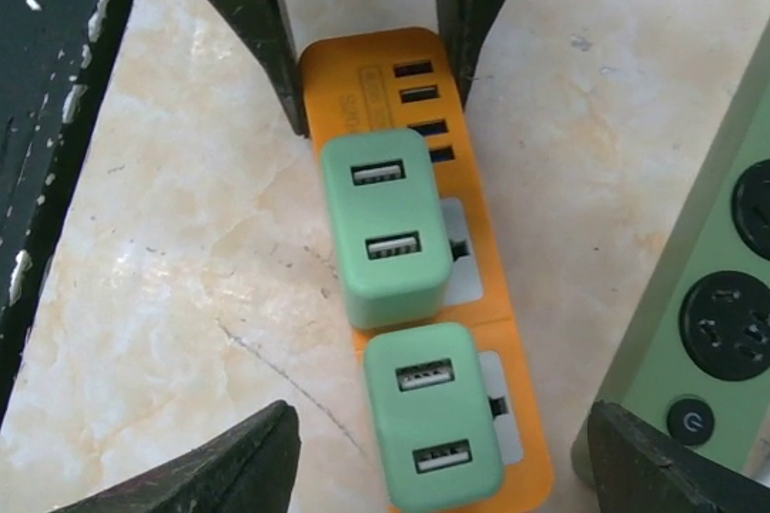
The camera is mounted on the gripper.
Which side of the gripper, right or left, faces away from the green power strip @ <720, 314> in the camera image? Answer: Left.
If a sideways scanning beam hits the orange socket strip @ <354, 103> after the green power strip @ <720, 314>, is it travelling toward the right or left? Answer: Left.
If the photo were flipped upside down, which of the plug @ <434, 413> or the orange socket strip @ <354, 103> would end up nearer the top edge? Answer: The plug.
